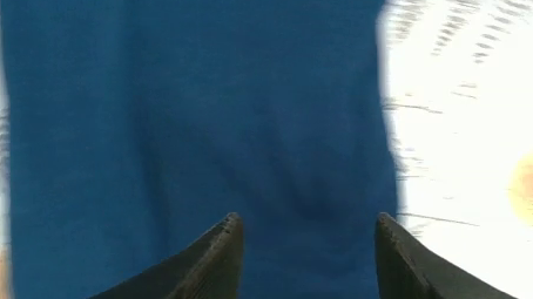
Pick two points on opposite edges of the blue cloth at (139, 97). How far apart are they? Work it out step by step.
True span ~ 18.7 cm
Edges: (8, 97), (379, 97)
Span in pixels = 379 - 8 = 371 px
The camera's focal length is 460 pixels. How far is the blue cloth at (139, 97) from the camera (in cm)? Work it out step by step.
Distance from the camera = focal length * true span / span in pixels = 460 * 18.7 / 371 = 23.2 cm
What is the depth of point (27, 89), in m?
0.23
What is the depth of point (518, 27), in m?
0.23
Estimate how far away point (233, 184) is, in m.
0.23
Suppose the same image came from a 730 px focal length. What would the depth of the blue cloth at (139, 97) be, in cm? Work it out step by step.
Distance from the camera = focal length * true span / span in pixels = 730 * 18.7 / 371 = 36.8 cm
